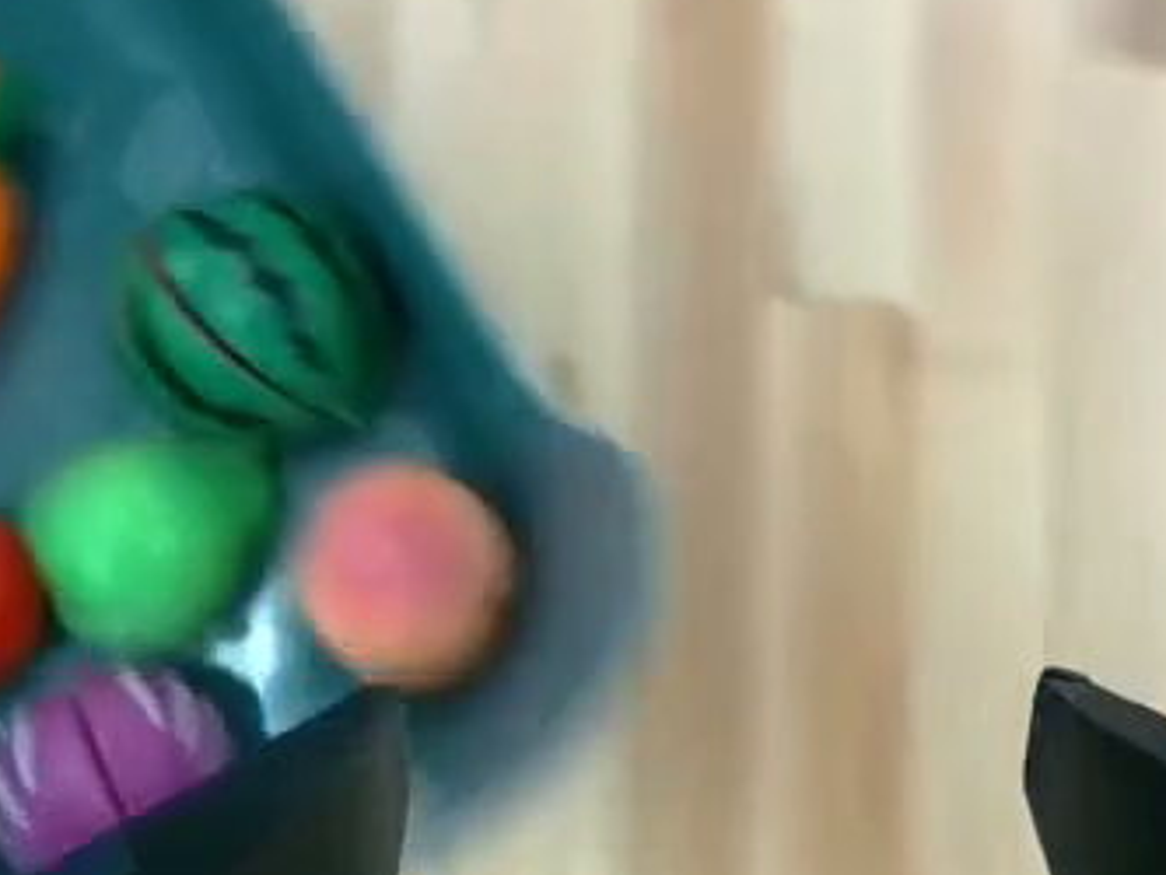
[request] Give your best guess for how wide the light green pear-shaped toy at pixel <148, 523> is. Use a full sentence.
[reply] The span of the light green pear-shaped toy at pixel <148, 523> from edge to edge is 5.4 centimetres.
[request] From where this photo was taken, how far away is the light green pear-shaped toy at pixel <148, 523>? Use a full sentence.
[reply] In camera coordinates, the light green pear-shaped toy at pixel <148, 523> has a depth of 25.3 centimetres.
